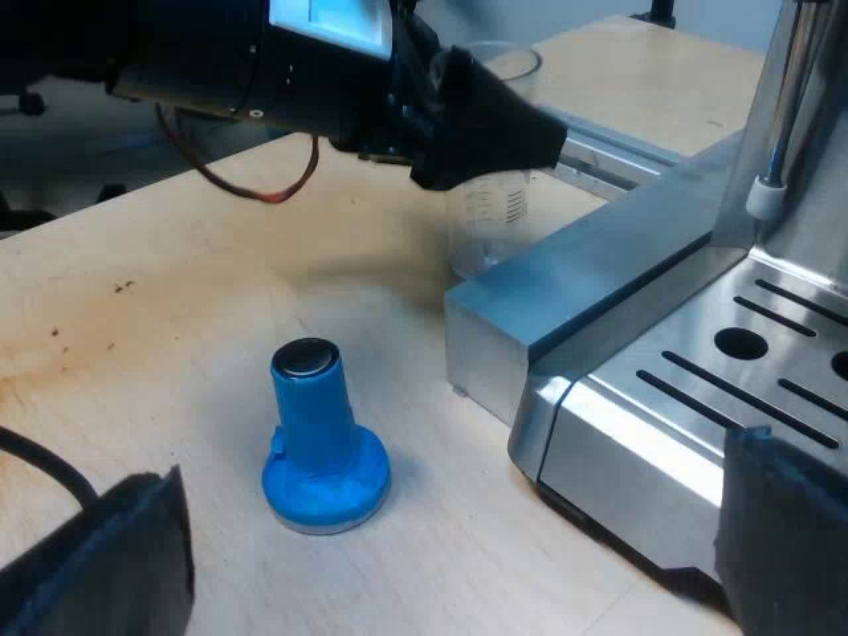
How far away does the blue tamper sit from the point where this was shot? Answer: ~0.299 m.
What would a ruler say the blue tamper is, lengthwise? Answer: ~0.075 m.
To grasp the blue tamper, what opening width is needed? Answer: ~0.042 m.
closer one? the wooden table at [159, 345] / the espresso machine Answer: The espresso machine.
How long would a straight line from the wooden table to the blue tamper at [322, 444] be? Answer: ~0.149 m.
